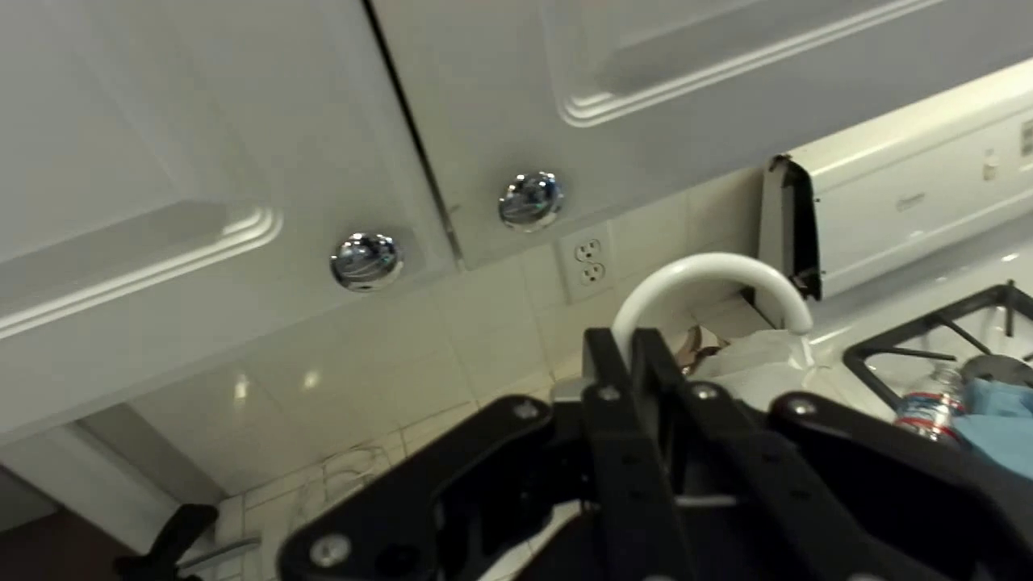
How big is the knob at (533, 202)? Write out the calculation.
Physical size ≈ 3.0 cm
Opposite edges: (498, 202), (562, 202)
Size in pixels = 562 - 498 = 64 px
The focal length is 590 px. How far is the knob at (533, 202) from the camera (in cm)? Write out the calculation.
Distance = focal length × physical size / size in pixels = 590 × 3.0 / 64 = 27.7 cm
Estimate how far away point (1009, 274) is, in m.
0.801
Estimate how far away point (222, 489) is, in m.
0.780
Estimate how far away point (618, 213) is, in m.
0.305
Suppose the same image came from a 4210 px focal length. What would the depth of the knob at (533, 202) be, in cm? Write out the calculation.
Distance = focal length × physical size / size in pixels = 4210 × 3.0 / 64 = 197.3 cm
